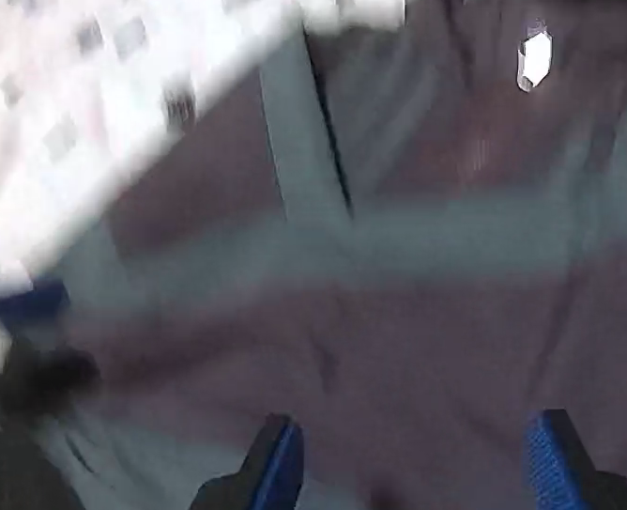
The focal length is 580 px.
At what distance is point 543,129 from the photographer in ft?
0.668

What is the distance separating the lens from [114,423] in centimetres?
22.9

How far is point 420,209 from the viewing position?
0.700 feet

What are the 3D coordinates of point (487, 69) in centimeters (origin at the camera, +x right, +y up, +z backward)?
(7.1, 7.9, -22.7)

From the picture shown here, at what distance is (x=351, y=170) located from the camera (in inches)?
9.20

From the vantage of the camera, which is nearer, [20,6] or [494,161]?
[494,161]

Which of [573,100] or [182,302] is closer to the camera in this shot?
[573,100]

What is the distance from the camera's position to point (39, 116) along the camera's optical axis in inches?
19.28

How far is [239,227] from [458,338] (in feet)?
0.353

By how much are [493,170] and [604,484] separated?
0.475 ft

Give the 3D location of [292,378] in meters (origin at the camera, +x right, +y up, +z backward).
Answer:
(-0.008, -0.043, -0.203)

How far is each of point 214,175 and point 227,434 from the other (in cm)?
11.3

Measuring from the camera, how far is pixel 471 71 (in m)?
0.229

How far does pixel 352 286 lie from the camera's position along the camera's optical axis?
0.211 meters

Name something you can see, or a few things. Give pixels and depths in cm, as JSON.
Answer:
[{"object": "jacket", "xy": [525, 301], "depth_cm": 17.6}]

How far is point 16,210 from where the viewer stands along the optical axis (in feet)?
1.347

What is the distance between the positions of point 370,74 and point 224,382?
0.146 metres
